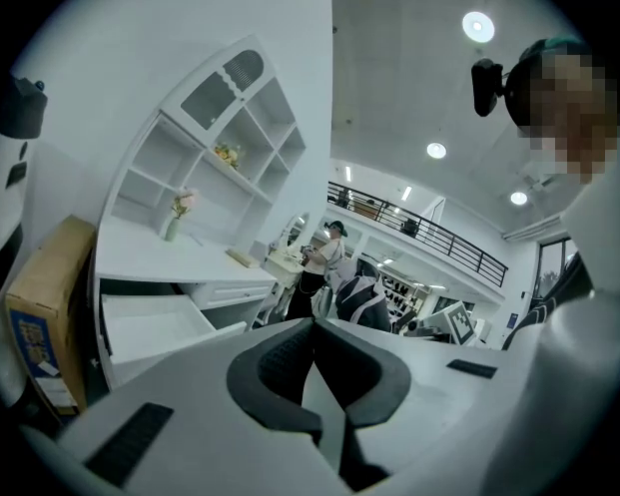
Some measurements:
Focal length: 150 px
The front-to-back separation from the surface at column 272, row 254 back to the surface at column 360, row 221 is 3.3m.
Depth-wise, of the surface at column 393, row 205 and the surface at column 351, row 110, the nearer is the surface at column 351, row 110.
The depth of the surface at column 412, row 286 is 5.3m.
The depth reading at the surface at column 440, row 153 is 3.3m.
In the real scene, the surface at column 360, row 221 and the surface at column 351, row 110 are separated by 3.9m, point to point.
